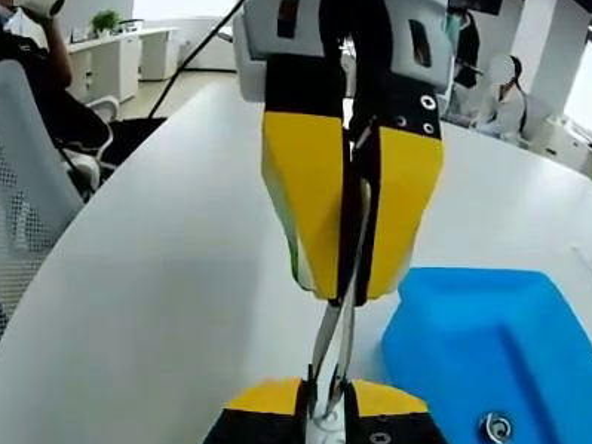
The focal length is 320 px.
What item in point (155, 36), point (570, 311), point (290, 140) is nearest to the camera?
point (290, 140)

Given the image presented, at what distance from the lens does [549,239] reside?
11.99 inches

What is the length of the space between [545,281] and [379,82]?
0.18m

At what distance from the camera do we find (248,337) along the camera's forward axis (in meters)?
0.17

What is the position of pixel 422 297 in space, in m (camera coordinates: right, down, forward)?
(0.058, 0.035, 0.133)

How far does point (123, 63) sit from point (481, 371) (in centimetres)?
358.0

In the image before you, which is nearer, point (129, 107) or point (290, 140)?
point (290, 140)

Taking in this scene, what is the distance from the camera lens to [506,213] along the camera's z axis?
1.113 feet

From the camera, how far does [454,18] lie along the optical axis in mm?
1364

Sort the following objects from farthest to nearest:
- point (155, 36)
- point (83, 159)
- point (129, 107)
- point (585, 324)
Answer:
point (155, 36) > point (129, 107) > point (83, 159) > point (585, 324)

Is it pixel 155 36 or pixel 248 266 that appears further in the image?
pixel 155 36

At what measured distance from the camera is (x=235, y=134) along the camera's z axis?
0.40m

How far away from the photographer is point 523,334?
0.549 feet

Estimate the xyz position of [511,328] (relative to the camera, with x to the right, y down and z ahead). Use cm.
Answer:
(15.2, 7.5, 17.7)

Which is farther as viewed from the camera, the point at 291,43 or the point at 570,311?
the point at 570,311

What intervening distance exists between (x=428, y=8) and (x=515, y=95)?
2387mm

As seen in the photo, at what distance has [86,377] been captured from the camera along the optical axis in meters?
0.12

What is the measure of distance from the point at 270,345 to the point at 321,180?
11.9cm

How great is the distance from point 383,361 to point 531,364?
0.11 m

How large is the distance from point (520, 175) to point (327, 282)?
22.93 inches

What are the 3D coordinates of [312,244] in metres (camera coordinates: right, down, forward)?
(0.004, 0.005, 0.076)

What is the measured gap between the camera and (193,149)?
35.0cm

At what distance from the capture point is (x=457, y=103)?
203.2cm
